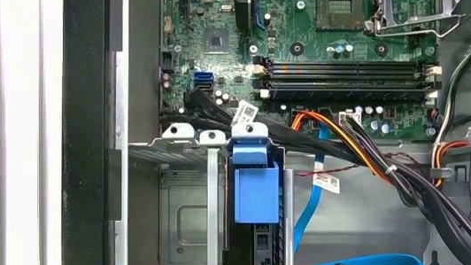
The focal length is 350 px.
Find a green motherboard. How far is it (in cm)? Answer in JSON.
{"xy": [312, 7], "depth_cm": 31.3}
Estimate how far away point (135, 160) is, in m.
0.243
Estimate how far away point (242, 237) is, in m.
0.173
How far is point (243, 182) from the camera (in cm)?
16.9
